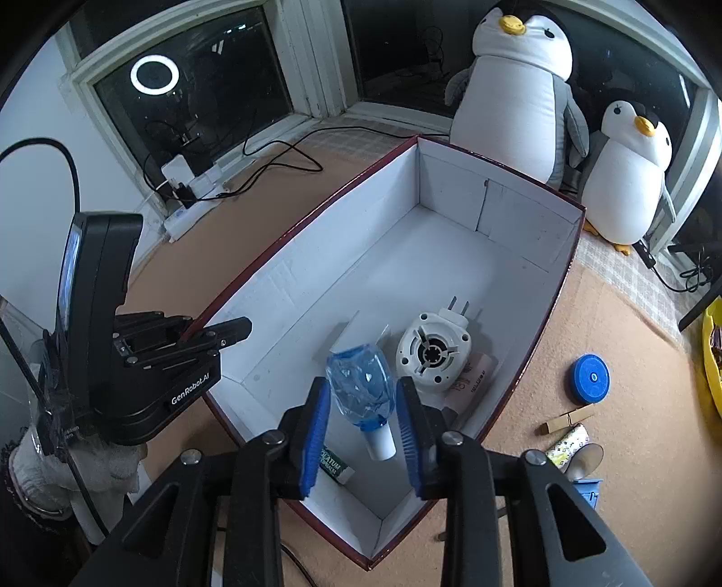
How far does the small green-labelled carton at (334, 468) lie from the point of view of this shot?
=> Estimated at 8 in.
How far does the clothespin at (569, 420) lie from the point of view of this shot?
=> Estimated at 7 in.
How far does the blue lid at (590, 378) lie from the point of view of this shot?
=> Estimated at 8 in.
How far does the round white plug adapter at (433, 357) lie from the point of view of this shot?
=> Estimated at 8 in.
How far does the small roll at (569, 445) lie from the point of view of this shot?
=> Estimated at 7 in.
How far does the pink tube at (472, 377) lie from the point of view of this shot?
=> Estimated at 8 in.
